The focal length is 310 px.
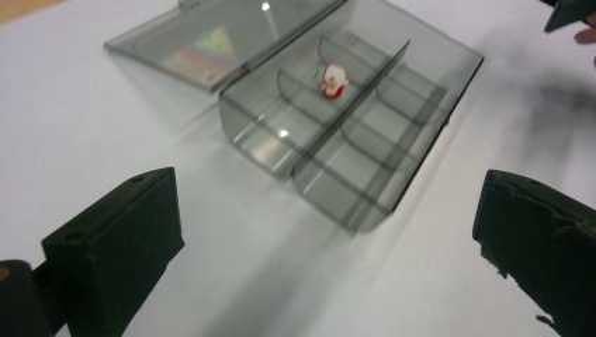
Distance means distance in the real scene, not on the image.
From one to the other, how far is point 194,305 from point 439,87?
0.892 ft

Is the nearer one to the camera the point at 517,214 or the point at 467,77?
the point at 517,214

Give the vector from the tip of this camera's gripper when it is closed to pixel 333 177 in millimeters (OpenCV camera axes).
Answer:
(9, -1, 53)

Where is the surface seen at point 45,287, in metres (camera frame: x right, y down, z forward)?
(-0.046, 0.022, 0.055)

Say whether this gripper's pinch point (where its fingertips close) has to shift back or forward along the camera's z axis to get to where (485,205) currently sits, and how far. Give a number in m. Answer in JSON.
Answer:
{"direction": "back", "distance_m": 0.030}

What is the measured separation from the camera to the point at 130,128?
8.30 inches

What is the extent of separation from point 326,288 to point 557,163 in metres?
0.242

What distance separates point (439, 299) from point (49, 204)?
241mm

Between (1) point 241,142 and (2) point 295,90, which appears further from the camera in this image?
(2) point 295,90

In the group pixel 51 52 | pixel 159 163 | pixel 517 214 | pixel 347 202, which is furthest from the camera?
pixel 51 52

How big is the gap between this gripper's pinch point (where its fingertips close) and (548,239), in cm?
6.5

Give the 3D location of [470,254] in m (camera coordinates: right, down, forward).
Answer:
(0.119, 0.059, 0.206)

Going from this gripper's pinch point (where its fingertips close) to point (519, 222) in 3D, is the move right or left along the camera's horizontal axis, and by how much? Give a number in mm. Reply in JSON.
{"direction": "right", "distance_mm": 43}

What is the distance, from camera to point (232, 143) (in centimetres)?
21.7

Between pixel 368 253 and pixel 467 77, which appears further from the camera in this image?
pixel 467 77

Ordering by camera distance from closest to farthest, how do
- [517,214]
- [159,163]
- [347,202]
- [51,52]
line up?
[517,214], [347,202], [159,163], [51,52]

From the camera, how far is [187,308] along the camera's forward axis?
162 mm

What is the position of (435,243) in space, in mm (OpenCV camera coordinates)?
(94, 52, 206)

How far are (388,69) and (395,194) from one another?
0.127 meters

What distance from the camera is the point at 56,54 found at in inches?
9.12

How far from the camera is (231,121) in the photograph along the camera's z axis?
19.3 centimetres

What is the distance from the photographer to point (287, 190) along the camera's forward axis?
0.678ft

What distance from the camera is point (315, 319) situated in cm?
17.0

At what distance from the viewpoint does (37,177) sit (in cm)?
18.2

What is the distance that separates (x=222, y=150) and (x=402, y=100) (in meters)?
0.162

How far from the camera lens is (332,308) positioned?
0.571 feet

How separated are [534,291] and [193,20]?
30.1 cm
